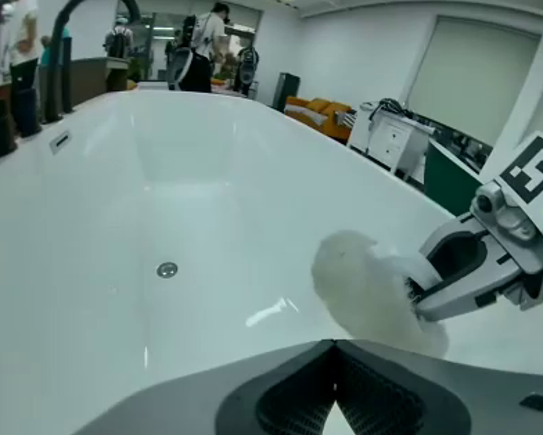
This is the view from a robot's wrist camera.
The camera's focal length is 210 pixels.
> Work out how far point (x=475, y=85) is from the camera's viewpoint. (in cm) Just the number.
159.2
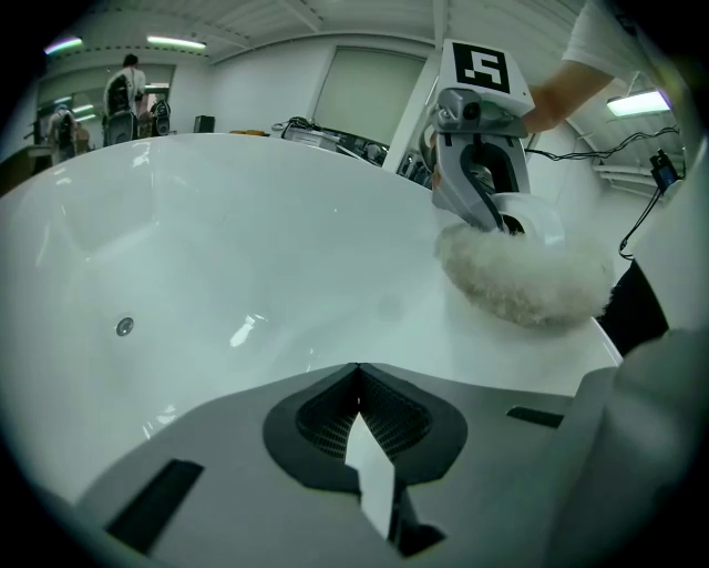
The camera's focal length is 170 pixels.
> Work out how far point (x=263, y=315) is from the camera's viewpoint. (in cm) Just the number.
43.2
